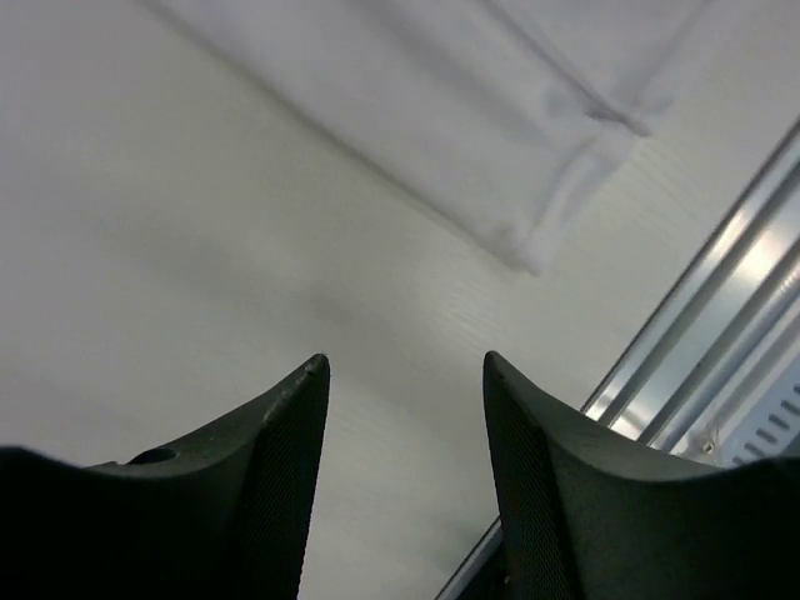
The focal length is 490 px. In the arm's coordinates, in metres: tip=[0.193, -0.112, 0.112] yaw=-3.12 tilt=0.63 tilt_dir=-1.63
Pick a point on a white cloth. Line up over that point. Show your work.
White cloth: at (501, 106)
Going straight down, the gripper lands at: (392, 285)
Error right in the picture ≈ 0.054 m
Error up in the picture ≈ 0.087 m
Picture right, in the arm's axes = (cos(yaw), sin(yaw)) = (cos(-3.12), sin(-3.12)) = (-1.000, -0.022)
Picture up, in the arm's axes = (-sin(yaw), cos(yaw)) = (0.022, -1.000)
Move = error right · picture right + error up · picture up = 0.054 · (-1.000, -0.022) + 0.087 · (0.022, -1.000) = (-0.052, -0.088) m
Goal = tip + move = (0.193, -0.112) + (-0.052, -0.088) = (0.141, -0.200) m
Distance to move = √((-0.052)² + (-0.088)²) = 0.102 m
Lined up before the move (within 0.02 m)? 0.102 ≥ 0.02, so no
